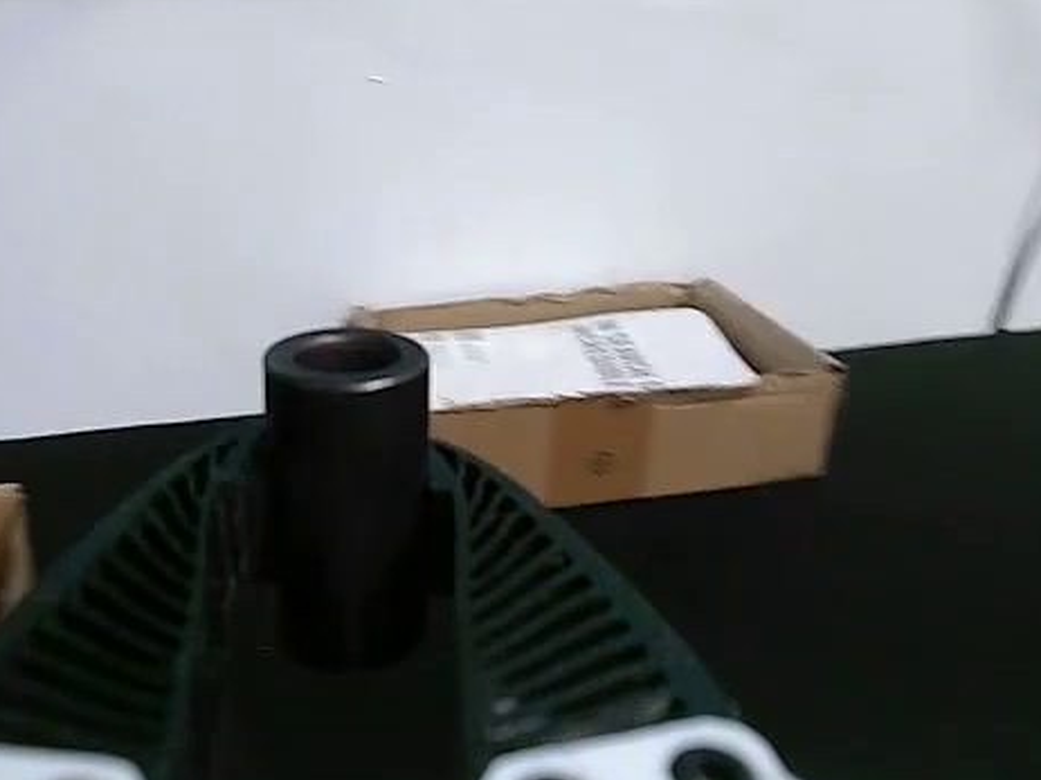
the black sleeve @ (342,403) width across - 0.019 m
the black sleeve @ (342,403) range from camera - 0.115 m
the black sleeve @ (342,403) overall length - 0.041 m
